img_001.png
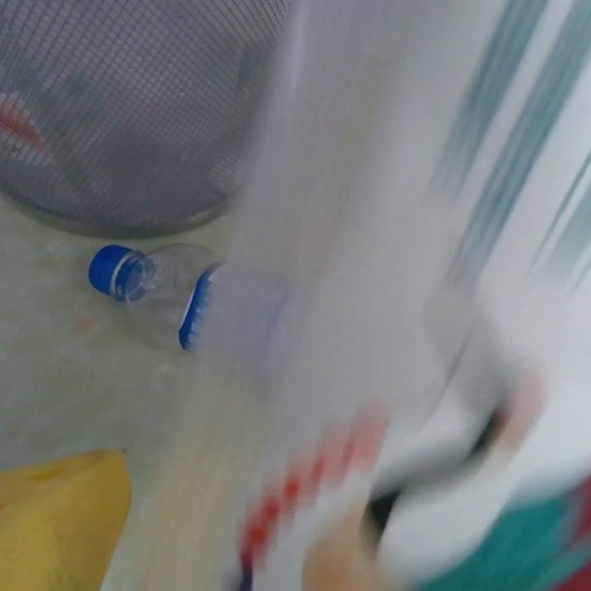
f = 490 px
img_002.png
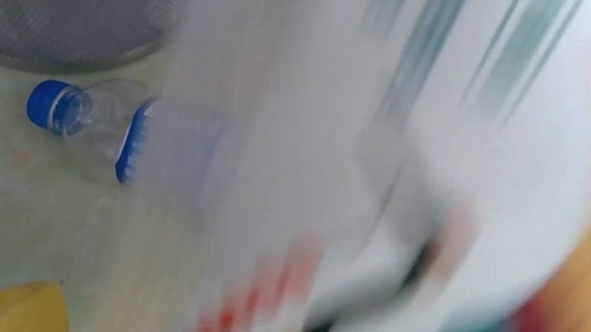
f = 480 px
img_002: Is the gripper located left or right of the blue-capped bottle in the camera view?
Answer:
Right
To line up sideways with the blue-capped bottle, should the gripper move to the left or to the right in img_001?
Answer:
Left
